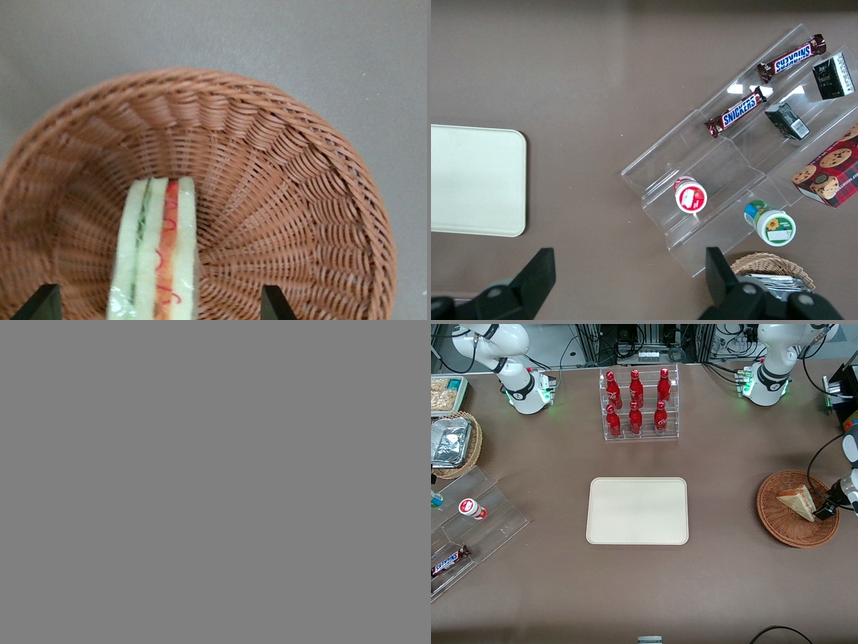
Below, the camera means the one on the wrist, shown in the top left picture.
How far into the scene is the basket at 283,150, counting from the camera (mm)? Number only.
251
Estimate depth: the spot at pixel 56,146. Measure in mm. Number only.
224
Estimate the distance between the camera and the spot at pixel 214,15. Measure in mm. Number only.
262
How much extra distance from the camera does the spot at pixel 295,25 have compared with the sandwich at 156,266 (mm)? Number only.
62
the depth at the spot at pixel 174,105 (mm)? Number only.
233
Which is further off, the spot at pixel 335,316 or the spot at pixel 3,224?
spot at pixel 335,316
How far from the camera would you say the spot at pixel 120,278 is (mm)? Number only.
202
